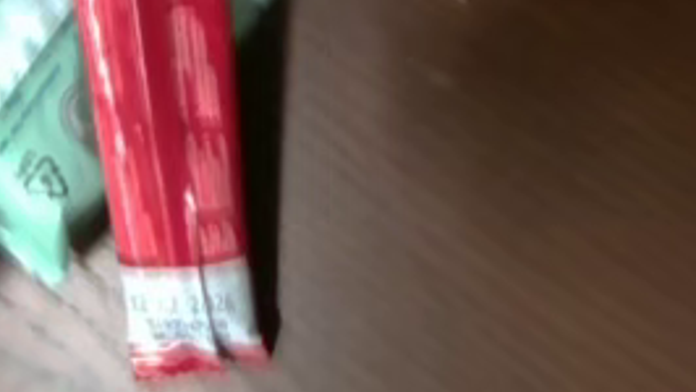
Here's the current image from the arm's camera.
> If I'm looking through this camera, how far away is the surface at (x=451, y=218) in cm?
19.3
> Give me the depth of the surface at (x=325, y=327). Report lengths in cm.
20.1
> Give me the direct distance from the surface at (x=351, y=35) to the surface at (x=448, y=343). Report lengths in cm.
7.3
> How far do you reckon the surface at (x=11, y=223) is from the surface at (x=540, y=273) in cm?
11.8
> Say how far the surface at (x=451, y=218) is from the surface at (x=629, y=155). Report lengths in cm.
3.9
